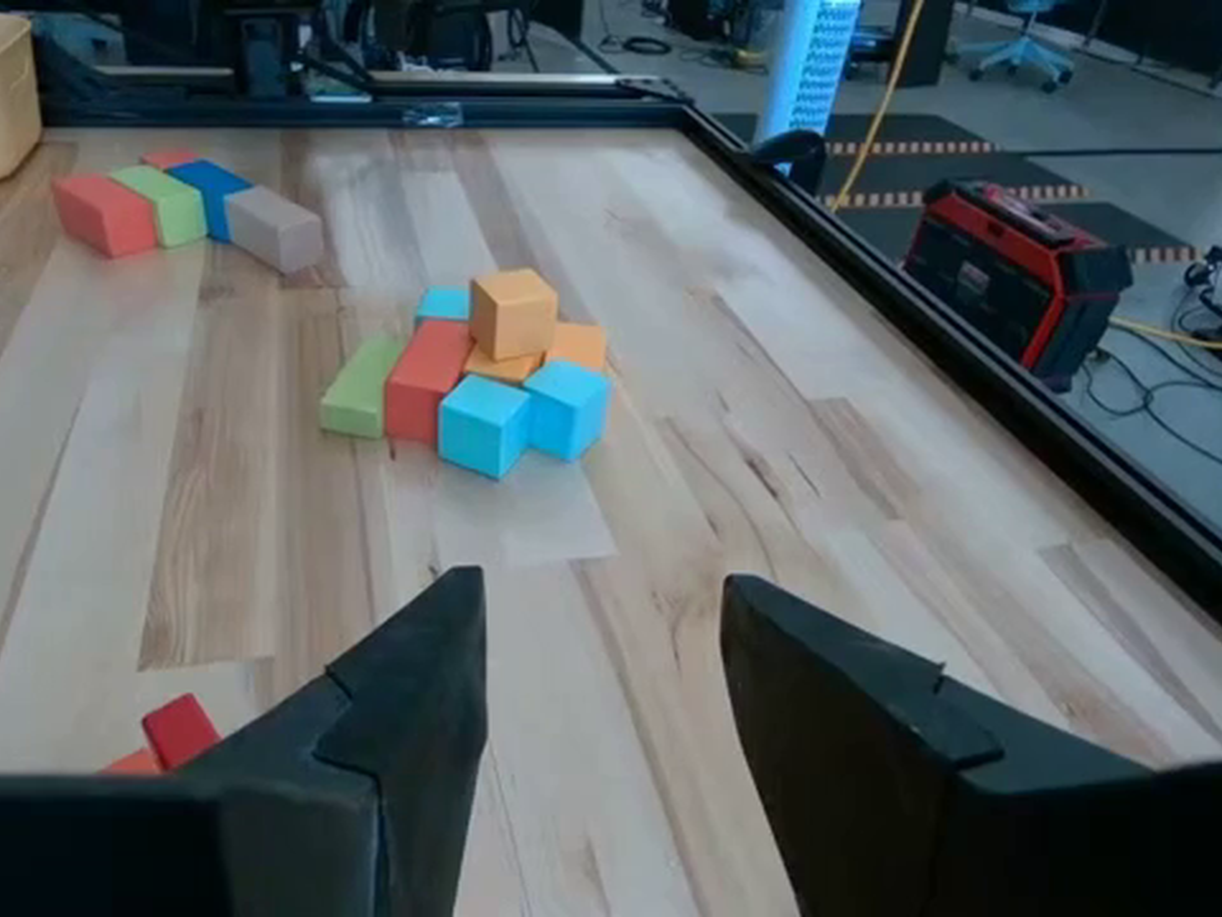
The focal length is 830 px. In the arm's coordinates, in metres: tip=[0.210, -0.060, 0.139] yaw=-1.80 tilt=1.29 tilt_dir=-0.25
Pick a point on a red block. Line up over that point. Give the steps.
Red block: at (426, 373)
Where the gripper would land: below the picture
Error right in the picture ~ -0.048 m
Error up in the picture ~ 0.238 m
Picture right, in the arm's axes = (cos(yaw), sin(yaw)) = (cos(-1.80), sin(-1.80)) = (-0.227, -0.974)
Picture up, in the arm's axes = (-sin(yaw), cos(yaw)) = (0.974, -0.227)
Move = error right * picture right + error up * picture up = -0.048 * (-0.227, -0.974) + 0.238 * (0.974, -0.227) = (0.243, -0.007) m
New position = tip + move = (0.210, -0.060) + (0.243, -0.007) = (0.453, -0.067) m
Distance to move = sqrt(0.243**2 + (-0.007)**2) = 0.243 m
Lined up before moving (within 0.02 m)? 0.243 >= 0.02, so no
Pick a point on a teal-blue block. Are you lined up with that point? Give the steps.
Teal-blue block: at (482, 408)
Where the gripper would land: below the picture
Error right in the picture ~ -0.023 m
Error up in the picture ~ 0.216 m
Picture right, in the arm's axes = (cos(yaw), sin(yaw)) = (cos(-1.80), sin(-1.80)) = (-0.227, -0.974)
Picture up, in the arm's axes = (-sin(yaw), cos(yaw)) = (0.974, -0.227)
Move = error right * picture right + error up * picture up = -0.023 * (-0.227, -0.974) + 0.216 * (0.974, -0.227) = (0.216, -0.027) m
New position = tip + move = (0.210, -0.060) + (0.216, -0.027) = (0.426, -0.087) m
Distance to move = sqrt(0.216**2 + (-0.027)**2) = 0.218 m
Lined up (within 0.02 m)? 0.218 >= 0.02, so no
